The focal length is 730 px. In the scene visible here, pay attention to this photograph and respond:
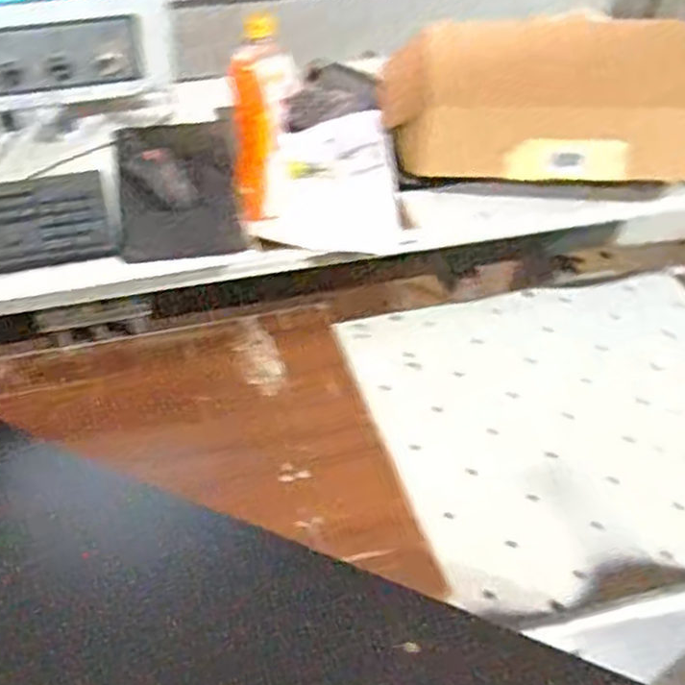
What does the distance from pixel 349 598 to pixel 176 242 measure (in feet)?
1.49

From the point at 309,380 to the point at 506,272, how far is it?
67.8cm

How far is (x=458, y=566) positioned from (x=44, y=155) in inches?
28.40

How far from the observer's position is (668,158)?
1273mm

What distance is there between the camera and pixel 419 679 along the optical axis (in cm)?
63.8

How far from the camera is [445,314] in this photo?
3.514ft

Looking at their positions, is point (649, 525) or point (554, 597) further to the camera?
point (649, 525)

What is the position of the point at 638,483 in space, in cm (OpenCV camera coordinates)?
(33.1, 16.7, 87.5)

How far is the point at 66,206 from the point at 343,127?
1.342 ft

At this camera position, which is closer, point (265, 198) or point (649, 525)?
point (649, 525)

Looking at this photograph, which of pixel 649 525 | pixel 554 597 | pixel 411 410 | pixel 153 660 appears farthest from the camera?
pixel 411 410

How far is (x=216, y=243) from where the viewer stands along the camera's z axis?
2.875 ft

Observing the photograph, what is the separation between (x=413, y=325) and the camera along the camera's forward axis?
104.7cm

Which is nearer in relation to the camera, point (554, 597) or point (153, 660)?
point (153, 660)

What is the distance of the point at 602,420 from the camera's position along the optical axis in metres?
0.95

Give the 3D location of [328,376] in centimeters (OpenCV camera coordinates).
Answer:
(-2.3, 4.8, 94.8)

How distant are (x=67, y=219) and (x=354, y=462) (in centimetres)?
43.2

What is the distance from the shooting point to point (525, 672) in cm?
63.1

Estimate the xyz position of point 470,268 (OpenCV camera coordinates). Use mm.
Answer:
(229, -128, 1459)

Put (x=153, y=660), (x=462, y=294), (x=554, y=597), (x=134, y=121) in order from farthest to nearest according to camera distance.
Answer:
(x=462, y=294), (x=134, y=121), (x=554, y=597), (x=153, y=660)

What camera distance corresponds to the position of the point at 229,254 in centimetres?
88.6

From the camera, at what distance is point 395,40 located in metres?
1.68

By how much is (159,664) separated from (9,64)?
72.2 cm
